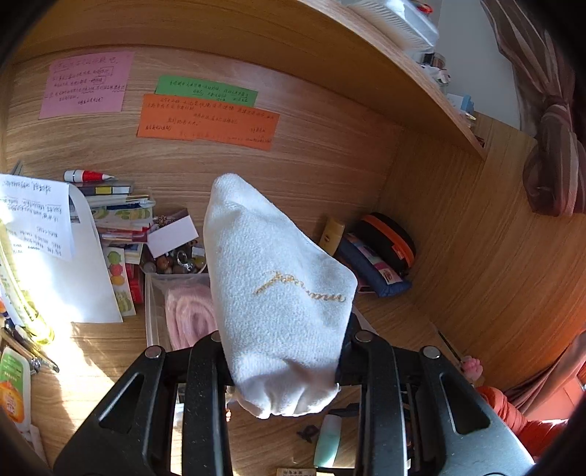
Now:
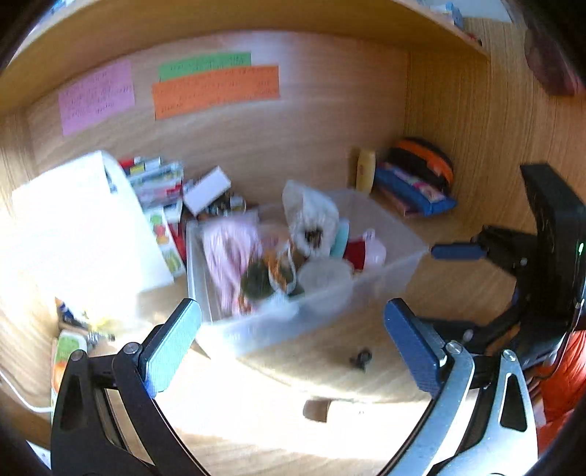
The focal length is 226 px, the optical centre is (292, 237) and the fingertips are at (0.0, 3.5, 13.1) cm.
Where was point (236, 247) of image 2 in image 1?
[203, 323]
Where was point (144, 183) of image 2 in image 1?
[108, 212]
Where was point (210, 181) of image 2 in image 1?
[177, 227]
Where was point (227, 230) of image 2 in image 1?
[195, 304]
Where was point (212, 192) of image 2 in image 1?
[176, 240]
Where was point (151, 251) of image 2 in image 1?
[104, 289]
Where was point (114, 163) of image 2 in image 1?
[80, 193]
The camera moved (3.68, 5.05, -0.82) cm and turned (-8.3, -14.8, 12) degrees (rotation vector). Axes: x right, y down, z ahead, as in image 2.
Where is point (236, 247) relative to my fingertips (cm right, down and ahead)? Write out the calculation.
In image 1: (203, 323)
Lens distortion: too large to triangulate
Depth by eye ~ 22.2 cm
Right of the camera ~ -5.7 cm
Down from the camera ~ 1.0 cm
Offset = (right, down, depth) - fingertips = (-5.7, 1.0, 22.2) - (0.0, 3.5, 13.1) = (-5.7, -2.5, 9.1) cm
Between the fingers? no
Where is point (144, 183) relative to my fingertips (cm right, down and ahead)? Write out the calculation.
In image 1: (108, 212)
Lens distortion: too large to triangulate
Depth by eye ~ 24.1 cm
Right of the camera ~ -19.3 cm
Down from the camera ~ -6.9 cm
Offset = (right, down, depth) - fingertips = (-19.3, -6.9, 24.1) - (0.0, 3.5, 13.1) = (-19.3, -10.4, 11.0) cm
Between the fingers? no
